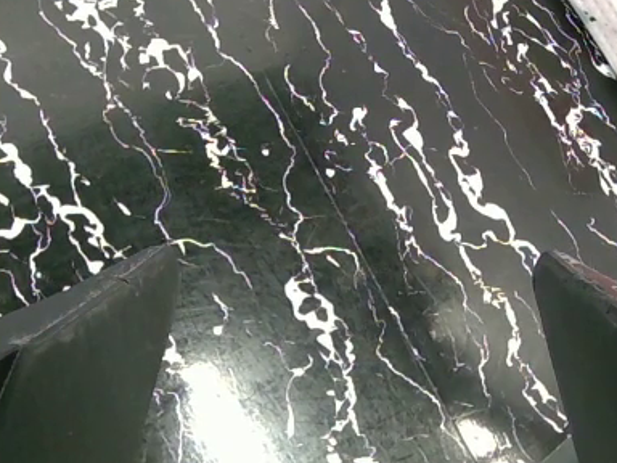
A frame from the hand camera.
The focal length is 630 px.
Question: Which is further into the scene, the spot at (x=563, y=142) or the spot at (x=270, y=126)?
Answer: spot at (x=563, y=142)

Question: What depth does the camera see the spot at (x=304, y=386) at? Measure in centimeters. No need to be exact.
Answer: 41

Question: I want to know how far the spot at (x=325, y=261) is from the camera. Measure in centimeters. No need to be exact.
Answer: 43

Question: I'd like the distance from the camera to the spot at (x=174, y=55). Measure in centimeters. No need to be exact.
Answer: 44

